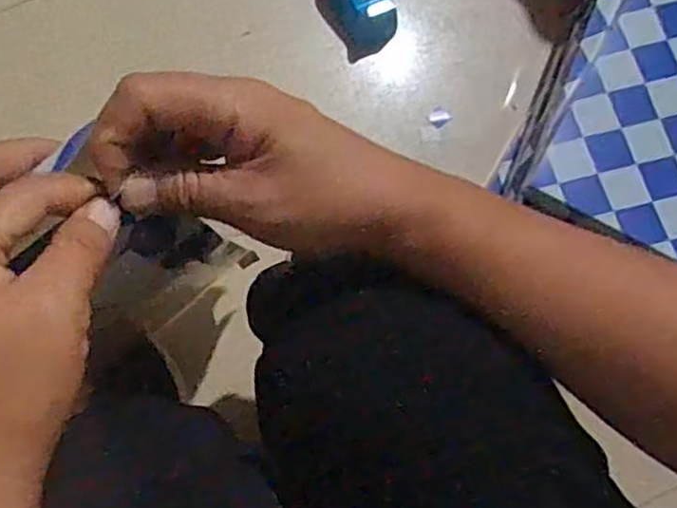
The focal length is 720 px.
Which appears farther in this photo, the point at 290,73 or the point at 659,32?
the point at 290,73

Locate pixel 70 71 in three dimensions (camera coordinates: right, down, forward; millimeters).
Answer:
(-325, -222, 827)

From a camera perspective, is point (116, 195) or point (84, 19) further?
point (84, 19)

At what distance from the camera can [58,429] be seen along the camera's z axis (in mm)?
244

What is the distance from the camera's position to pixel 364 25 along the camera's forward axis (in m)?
0.84

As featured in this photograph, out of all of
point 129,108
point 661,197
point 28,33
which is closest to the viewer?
point 129,108

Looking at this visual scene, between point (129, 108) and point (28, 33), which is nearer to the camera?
point (129, 108)

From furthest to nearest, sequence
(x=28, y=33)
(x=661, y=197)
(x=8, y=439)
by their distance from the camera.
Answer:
1. (x=28, y=33)
2. (x=661, y=197)
3. (x=8, y=439)

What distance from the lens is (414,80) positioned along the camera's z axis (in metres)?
0.87

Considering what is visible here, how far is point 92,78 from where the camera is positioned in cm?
82.9

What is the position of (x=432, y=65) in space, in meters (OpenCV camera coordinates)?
(0.109, -0.224, 0.871)

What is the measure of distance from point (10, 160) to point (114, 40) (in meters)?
0.62

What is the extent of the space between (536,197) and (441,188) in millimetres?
411

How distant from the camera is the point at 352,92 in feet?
2.81

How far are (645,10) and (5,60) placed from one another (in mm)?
704

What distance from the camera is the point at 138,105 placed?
10.50 inches

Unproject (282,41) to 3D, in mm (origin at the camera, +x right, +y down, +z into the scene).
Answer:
(-68, -254, 846)

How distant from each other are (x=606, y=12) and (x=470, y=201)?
0.54 metres

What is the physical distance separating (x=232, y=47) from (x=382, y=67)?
181 mm

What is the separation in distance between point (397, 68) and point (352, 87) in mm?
58

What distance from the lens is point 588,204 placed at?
26.81 inches

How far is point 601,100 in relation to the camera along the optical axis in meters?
0.71

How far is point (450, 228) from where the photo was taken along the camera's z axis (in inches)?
11.91
